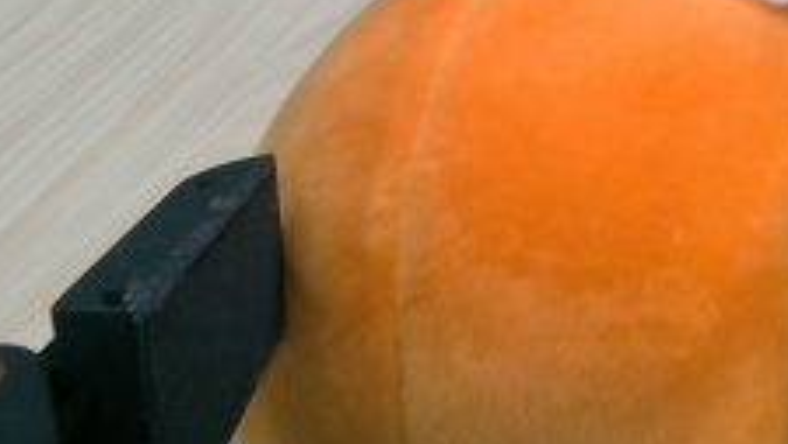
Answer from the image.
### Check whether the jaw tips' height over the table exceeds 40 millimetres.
Yes

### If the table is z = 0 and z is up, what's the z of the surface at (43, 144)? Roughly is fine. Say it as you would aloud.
Zero millimetres

